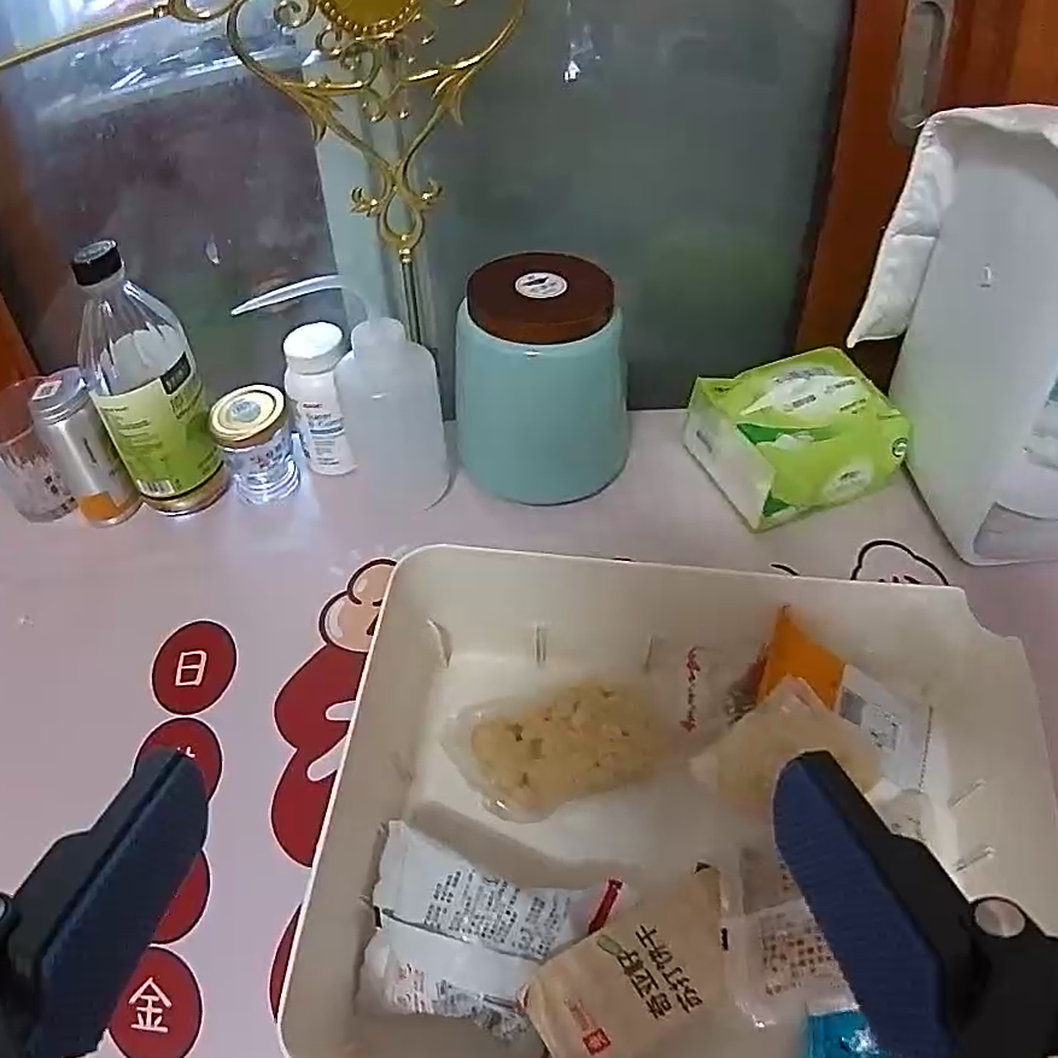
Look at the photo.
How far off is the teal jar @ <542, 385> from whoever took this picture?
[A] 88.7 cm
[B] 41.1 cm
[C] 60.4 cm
B
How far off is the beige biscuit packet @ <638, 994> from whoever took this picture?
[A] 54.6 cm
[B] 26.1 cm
B
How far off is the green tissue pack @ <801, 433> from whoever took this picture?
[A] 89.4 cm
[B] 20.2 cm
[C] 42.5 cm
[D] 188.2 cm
C
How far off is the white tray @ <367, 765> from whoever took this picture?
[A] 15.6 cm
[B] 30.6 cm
B
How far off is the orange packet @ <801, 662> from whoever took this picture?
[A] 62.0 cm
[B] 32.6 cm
B
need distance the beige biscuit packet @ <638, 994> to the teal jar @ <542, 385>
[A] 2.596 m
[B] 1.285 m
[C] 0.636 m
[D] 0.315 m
D
